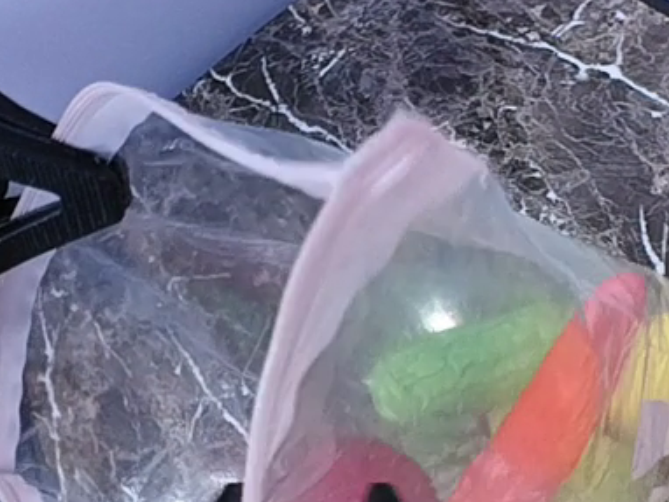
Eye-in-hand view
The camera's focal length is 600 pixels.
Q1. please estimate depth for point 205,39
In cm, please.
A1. 68.5 centimeters

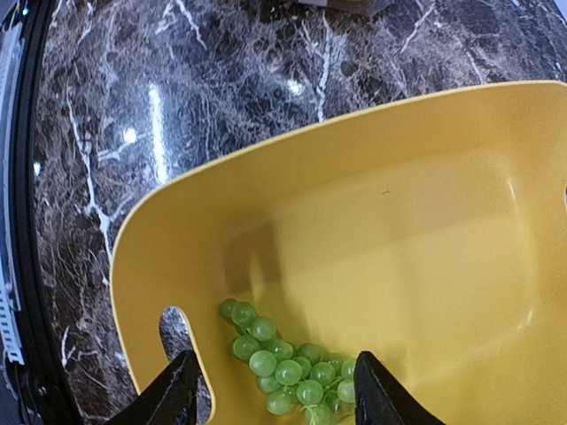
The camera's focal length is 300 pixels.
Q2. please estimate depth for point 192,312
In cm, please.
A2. 19.3 centimeters

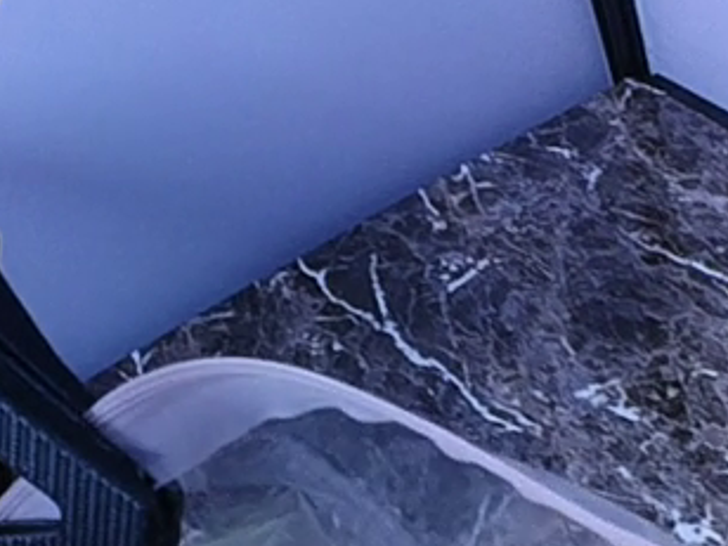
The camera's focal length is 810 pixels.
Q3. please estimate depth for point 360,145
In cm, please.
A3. 70.8 centimeters

